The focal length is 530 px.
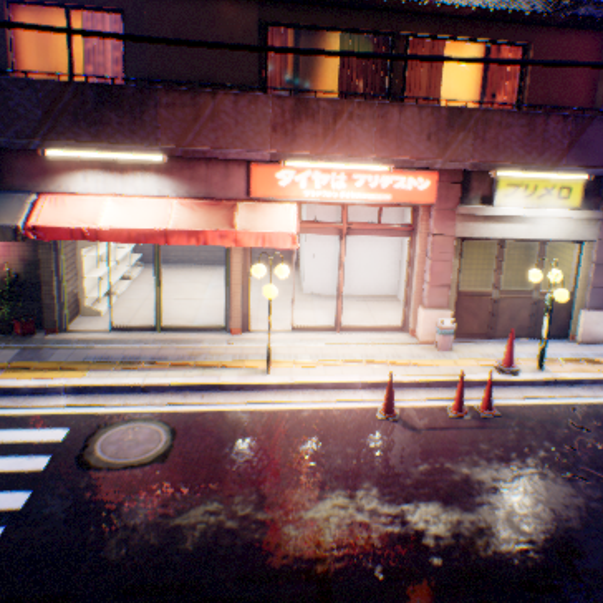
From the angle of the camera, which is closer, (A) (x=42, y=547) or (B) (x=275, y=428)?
(A) (x=42, y=547)

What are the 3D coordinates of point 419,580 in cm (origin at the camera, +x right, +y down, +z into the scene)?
(144, 323, 658)

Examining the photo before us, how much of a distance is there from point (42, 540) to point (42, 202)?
253 inches

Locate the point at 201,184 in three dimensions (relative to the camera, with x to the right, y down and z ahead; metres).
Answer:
(-2.05, -2.50, 11.13)

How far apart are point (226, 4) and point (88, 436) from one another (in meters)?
8.35

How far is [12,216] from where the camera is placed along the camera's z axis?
35.2 ft

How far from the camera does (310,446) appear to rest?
904 cm

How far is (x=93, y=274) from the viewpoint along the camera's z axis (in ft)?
44.2

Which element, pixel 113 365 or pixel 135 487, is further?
pixel 113 365

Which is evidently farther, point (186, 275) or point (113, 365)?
point (186, 275)

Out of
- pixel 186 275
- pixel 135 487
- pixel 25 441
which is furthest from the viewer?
pixel 186 275

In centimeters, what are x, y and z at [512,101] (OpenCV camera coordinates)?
(487, -460, 1131)

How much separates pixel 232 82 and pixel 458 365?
765cm

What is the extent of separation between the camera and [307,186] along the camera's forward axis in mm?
11150

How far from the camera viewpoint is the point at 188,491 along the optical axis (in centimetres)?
805

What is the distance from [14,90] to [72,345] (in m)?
5.29

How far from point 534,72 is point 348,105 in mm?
4606

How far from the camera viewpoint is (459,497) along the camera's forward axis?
788 cm

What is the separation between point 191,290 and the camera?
15661mm

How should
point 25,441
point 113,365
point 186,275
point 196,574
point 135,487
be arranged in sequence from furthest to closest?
point 186,275 > point 113,365 > point 25,441 > point 135,487 > point 196,574

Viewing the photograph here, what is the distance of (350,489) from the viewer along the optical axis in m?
8.06

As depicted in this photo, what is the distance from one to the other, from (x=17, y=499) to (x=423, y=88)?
33.9ft

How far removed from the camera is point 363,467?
335 inches
